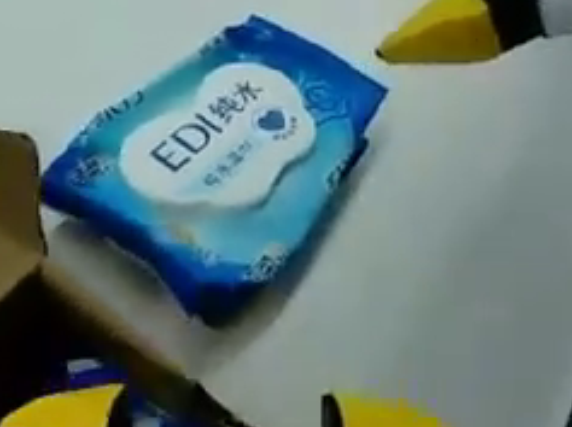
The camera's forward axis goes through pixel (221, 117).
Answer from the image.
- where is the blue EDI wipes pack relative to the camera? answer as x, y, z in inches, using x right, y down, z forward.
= (-0.3, 0.2, 9.4)
